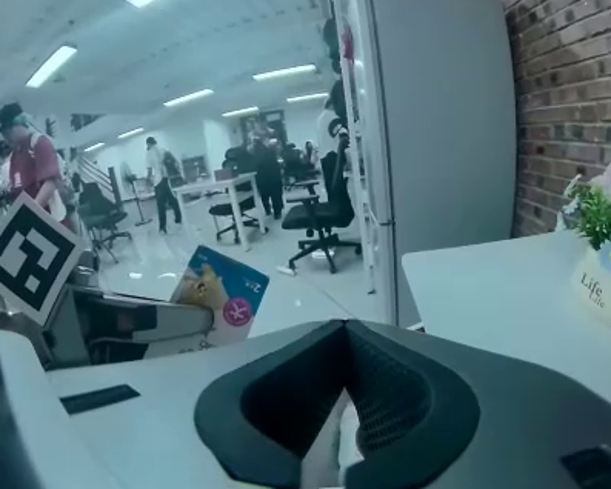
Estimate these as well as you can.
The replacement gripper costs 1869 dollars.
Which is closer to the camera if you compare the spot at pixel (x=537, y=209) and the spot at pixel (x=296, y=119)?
The spot at pixel (x=537, y=209) is in front.
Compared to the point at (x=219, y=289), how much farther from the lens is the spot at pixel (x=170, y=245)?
About 291 cm.
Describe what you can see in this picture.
Dark gripper fingers are in front of a bright room with office chairs, a white table and several people, with a square black-and-white marker and a blue card on the left and a potted plant by a brick wall on the right.
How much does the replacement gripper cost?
The replacement gripper costs 1869 dollars.
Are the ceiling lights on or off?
They are on.
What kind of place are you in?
It looks like a large, bright indoor office or workshop.
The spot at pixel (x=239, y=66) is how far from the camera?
About 300 cm.
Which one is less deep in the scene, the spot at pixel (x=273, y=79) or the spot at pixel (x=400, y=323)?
The spot at pixel (x=400, y=323) is closest.
